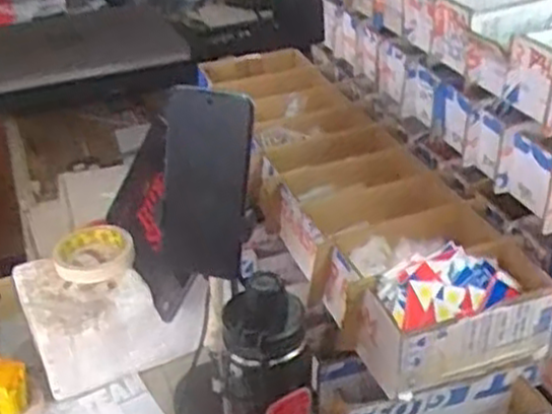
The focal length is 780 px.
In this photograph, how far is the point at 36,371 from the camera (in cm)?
98.2

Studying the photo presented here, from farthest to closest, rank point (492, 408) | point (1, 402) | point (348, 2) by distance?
point (348, 2)
point (1, 402)
point (492, 408)

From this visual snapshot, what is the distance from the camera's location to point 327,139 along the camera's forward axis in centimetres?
97.7

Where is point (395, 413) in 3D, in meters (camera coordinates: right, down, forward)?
(0.103, 0.179, 0.678)

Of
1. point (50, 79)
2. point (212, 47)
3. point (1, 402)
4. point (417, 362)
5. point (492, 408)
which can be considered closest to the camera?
point (417, 362)

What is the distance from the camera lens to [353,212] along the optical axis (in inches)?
33.76

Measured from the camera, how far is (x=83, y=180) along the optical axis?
1433 millimetres

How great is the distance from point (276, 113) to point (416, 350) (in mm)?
501

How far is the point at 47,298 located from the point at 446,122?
1.664ft

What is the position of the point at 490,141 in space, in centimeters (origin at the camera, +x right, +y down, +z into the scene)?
(22.3, -6.8, 82.0)

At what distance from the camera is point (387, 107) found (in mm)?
1031

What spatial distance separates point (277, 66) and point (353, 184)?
1.097 feet

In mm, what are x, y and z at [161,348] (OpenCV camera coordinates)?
(-137, 170, 927)

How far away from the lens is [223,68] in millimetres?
1120

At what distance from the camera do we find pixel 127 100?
5.526 ft

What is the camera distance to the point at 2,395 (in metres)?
0.841

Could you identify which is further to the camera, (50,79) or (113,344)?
(50,79)

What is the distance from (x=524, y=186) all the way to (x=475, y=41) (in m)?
0.153

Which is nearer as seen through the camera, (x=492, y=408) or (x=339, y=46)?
(x=492, y=408)

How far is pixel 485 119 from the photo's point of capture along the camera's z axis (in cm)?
80.3

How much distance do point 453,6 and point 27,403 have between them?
0.640 metres

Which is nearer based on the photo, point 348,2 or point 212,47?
point 348,2

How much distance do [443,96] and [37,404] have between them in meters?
0.575
